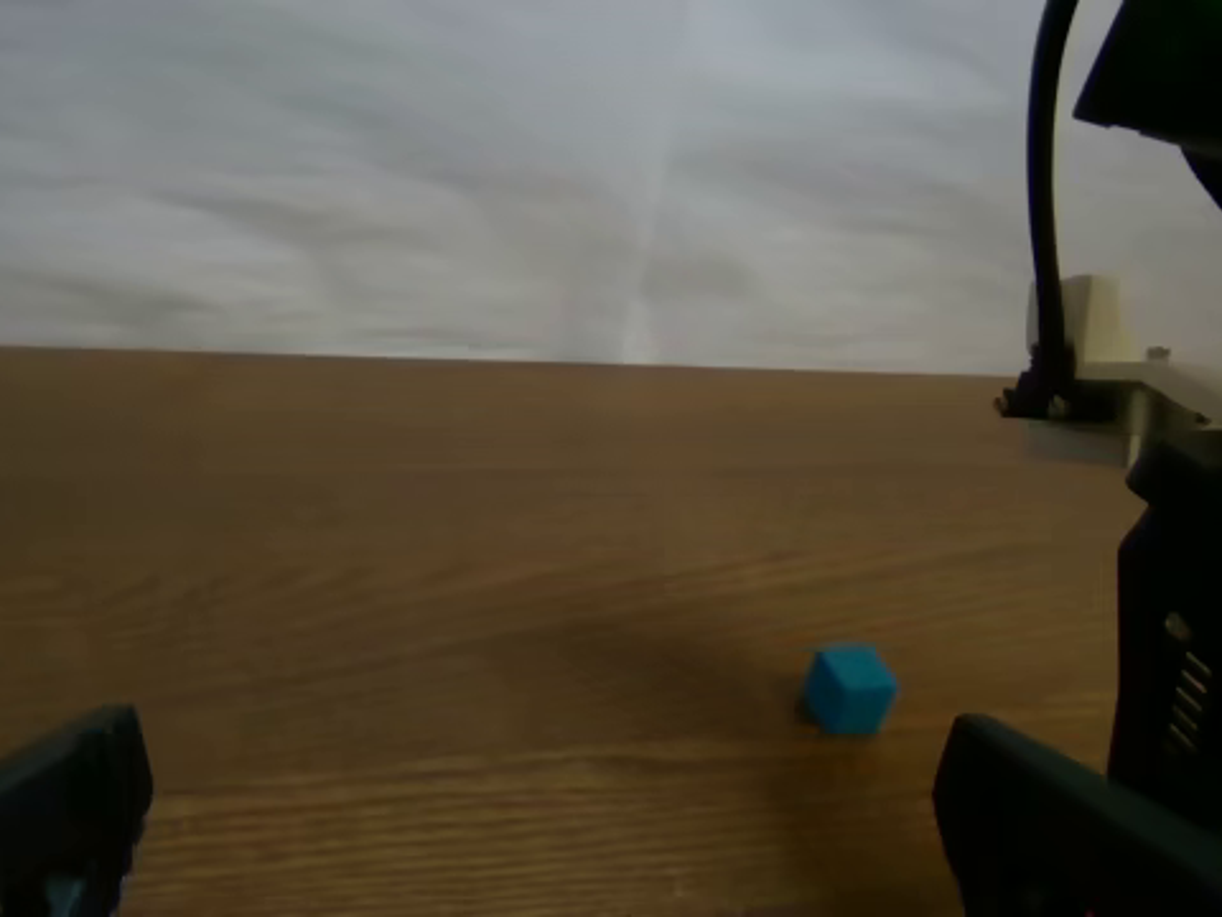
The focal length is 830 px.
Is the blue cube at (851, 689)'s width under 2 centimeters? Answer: No.
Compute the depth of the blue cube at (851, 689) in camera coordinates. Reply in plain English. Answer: Relative to the camera, the blue cube at (851, 689) sits at a depth of 13.4 inches.
